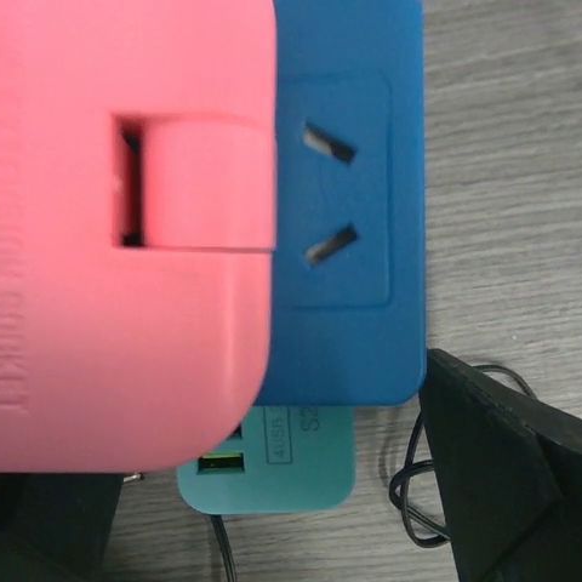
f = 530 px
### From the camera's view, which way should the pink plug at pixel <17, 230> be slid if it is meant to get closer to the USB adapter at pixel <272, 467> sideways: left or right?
right

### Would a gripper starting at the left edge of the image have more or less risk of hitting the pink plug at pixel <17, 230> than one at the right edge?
more

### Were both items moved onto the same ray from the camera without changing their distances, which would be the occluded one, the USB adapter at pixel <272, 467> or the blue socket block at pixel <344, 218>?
the USB adapter

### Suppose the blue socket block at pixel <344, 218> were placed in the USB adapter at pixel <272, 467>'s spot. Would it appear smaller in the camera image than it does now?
yes

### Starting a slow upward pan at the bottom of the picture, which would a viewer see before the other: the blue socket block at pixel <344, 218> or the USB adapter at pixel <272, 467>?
the USB adapter

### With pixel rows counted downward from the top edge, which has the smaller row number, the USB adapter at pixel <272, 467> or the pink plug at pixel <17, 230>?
the pink plug

